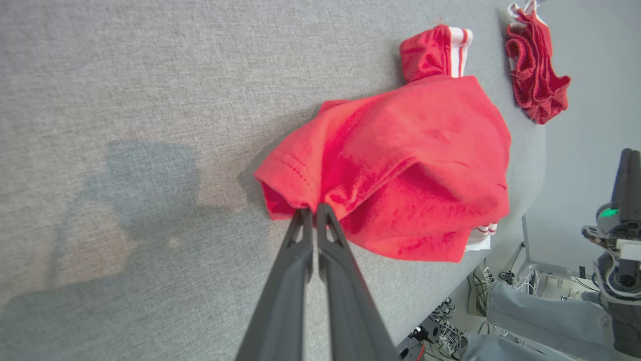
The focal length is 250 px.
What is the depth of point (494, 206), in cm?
13.0
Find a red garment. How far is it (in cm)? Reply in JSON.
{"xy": [397, 156], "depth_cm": 12.0}
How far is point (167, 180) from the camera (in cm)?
12.9
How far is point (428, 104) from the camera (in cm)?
15.0
